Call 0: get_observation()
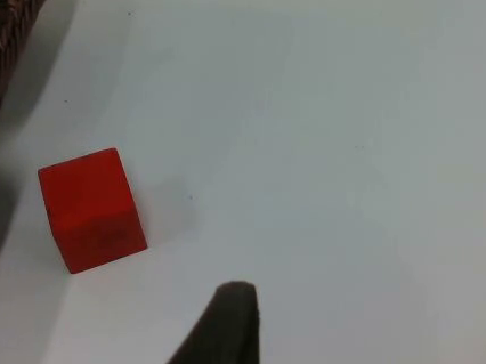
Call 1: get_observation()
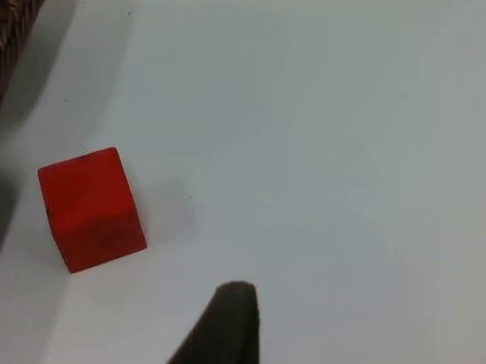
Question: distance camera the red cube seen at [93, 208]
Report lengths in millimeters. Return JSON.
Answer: {"result_mm": 399}

